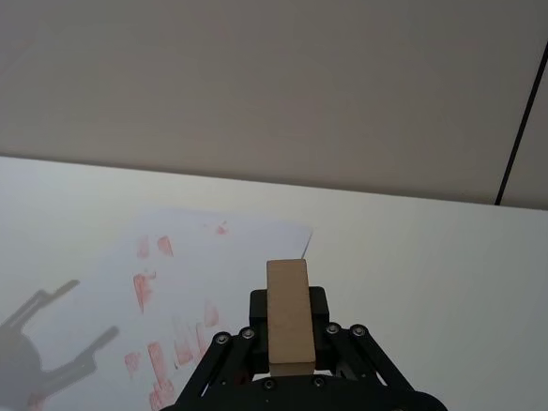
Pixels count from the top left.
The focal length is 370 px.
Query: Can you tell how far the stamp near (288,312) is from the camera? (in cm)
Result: The stamp near (288,312) sits 14.6 cm from the camera.
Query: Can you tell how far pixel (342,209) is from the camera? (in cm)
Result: Pixel (342,209) sits 39.6 cm from the camera.
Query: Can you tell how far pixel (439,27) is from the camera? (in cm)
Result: Pixel (439,27) sits 31.9 cm from the camera.
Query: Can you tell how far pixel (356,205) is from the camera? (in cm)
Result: Pixel (356,205) sits 39.9 cm from the camera.
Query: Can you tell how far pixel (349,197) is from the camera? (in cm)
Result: Pixel (349,197) sits 40.9 cm from the camera.
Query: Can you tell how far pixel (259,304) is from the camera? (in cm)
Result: Pixel (259,304) sits 15.3 cm from the camera.
